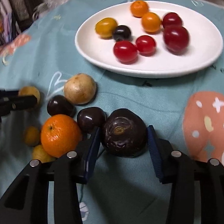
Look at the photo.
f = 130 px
The width of the pale round fruit at (80, 88) is 40 mm.
The distance from the wrinkled dark purple fruit at (123, 134) to the pale round fruit at (80, 88) is 73 mm.
When the wrinkled dark purple fruit at (123, 134) and the pale round fruit at (80, 88) are compared by camera distance, the farther is the pale round fruit.
